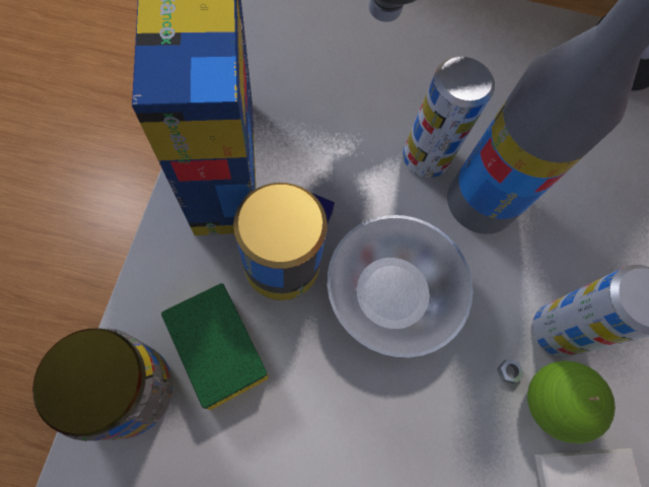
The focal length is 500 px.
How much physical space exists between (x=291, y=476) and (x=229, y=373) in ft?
0.34

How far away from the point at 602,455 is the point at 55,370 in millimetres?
456

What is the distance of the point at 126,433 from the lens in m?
0.39

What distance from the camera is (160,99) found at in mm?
302

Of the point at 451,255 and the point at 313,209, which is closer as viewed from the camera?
the point at 313,209

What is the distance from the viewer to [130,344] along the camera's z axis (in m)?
0.37

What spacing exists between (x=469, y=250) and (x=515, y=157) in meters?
0.14

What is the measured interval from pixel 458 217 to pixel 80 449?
0.41 meters

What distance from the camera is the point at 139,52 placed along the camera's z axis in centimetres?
31.3

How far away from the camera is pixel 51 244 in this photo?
44.19 inches

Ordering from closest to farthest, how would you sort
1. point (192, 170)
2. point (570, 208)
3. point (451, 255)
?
point (192, 170), point (451, 255), point (570, 208)

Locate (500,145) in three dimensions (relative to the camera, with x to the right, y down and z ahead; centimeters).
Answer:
(14.3, -7.9, 40.6)

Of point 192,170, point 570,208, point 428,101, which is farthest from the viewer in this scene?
point 570,208

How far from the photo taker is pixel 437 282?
491 millimetres

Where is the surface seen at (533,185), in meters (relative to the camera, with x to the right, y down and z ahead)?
(0.176, -0.049, 0.419)

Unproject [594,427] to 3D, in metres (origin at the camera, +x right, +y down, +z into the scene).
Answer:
(0.220, 0.150, 0.406)

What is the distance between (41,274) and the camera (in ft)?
3.60

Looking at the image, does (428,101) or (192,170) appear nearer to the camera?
(192,170)

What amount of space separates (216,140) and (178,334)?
181mm

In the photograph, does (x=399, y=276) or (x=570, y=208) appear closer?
(x=399, y=276)

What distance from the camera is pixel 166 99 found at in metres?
0.30

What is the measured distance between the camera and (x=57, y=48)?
130.6 centimetres

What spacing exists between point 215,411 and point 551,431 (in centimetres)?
29.0
